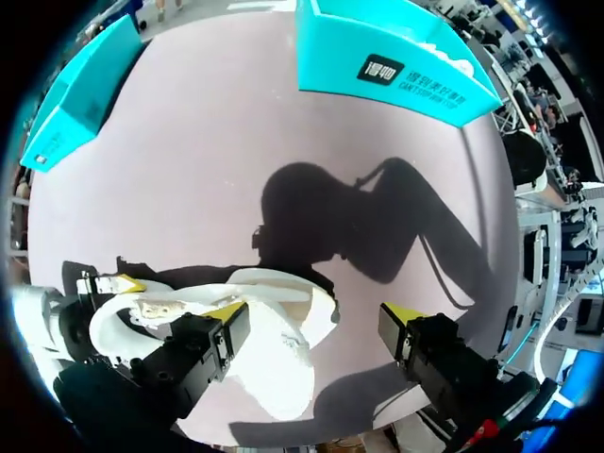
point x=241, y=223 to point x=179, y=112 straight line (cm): 20.6
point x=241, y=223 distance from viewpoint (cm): 22.6
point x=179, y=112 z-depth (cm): 20.7
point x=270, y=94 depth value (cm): 23.6
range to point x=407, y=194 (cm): 27.5
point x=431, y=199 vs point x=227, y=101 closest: point x=227, y=101
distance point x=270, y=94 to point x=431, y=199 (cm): 30.1
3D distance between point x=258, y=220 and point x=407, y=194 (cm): 21.6
